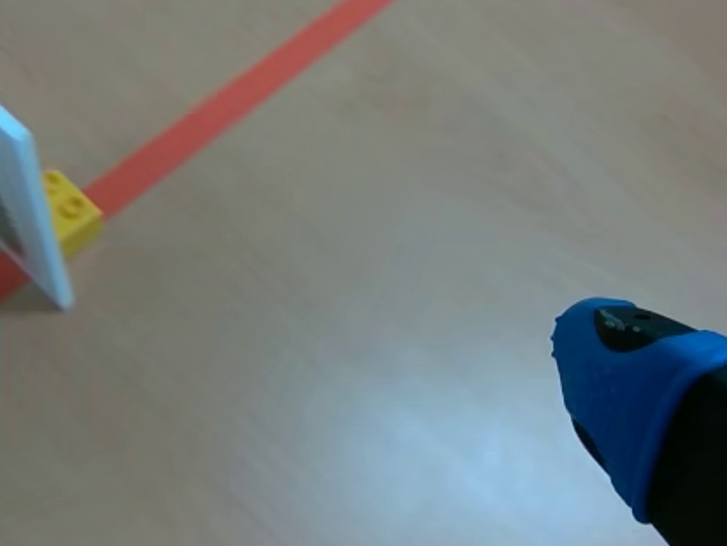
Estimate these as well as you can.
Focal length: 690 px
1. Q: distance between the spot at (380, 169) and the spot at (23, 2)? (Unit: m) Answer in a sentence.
The distance separating the spot at (380, 169) and the spot at (23, 2) is roughly 0.209 metres.
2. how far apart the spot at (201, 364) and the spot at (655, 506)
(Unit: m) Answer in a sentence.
The spot at (201, 364) and the spot at (655, 506) sit about 0.236 metres from each other.
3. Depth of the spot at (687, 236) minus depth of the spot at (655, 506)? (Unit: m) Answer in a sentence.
From the viewpoint, the spot at (687, 236) is farther than the spot at (655, 506) by approximately 0.306 metres.
